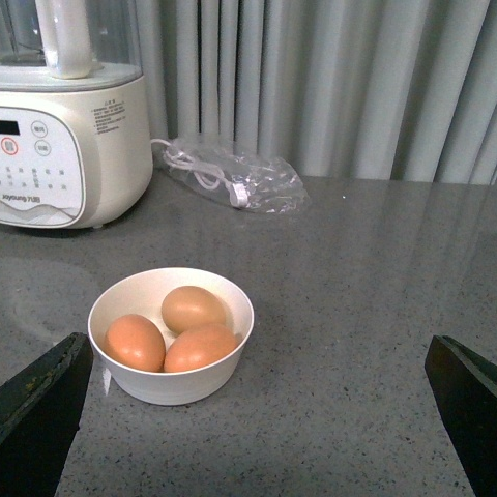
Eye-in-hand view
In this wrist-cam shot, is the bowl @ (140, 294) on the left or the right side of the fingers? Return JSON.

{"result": "left"}

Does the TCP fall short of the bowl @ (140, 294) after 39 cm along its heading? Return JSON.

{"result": false}

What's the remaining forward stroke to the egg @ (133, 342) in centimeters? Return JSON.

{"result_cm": 13.9}

